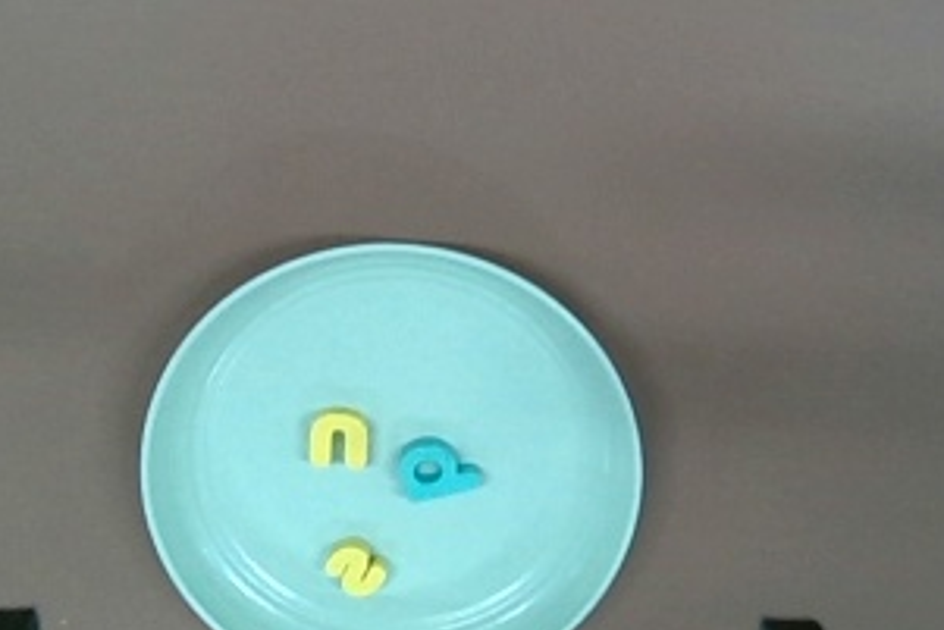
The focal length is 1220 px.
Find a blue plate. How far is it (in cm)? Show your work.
Position in the image: (478, 528)
Edge pixels: (142, 471), (641, 471)
Size in pixels = 641 - 142 = 499 px
Physical size ≈ 19.8 cm
Depth = focal length * physical size / size in pixels = 1220 * 19.8 / 499 = 48.4 cm
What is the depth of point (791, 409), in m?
0.498
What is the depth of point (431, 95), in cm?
46.5
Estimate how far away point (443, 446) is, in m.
0.494
